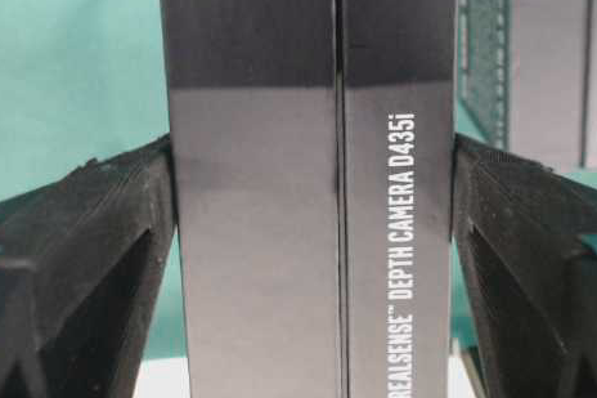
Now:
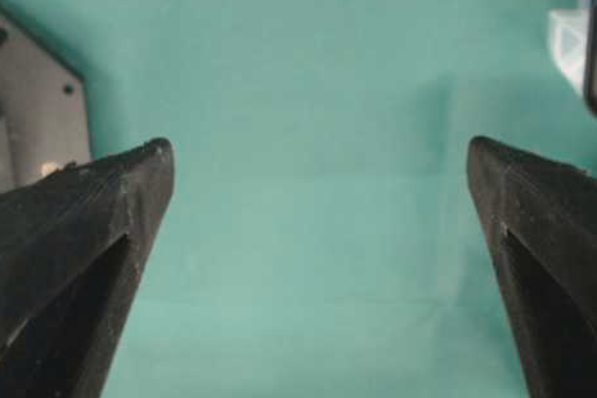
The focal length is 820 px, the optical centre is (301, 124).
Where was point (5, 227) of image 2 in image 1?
on the gripper
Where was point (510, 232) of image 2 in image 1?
on the gripper
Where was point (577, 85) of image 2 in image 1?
out of view
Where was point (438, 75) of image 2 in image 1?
out of view
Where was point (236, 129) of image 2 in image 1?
out of view
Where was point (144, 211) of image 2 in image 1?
on the gripper
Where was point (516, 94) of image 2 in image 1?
out of view
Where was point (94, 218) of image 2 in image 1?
on the gripper
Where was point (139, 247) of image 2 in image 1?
on the gripper
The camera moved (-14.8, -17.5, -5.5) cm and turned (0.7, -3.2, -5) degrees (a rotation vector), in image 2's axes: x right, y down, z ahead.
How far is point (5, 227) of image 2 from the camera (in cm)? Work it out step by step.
Same point in image 1: it moves with the camera, so can't triangulate
Depth by eye ≈ 10.9 cm
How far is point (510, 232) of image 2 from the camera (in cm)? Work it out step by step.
Same point in image 1: it moves with the camera, so can't triangulate
Depth by eye ≈ 14.0 cm
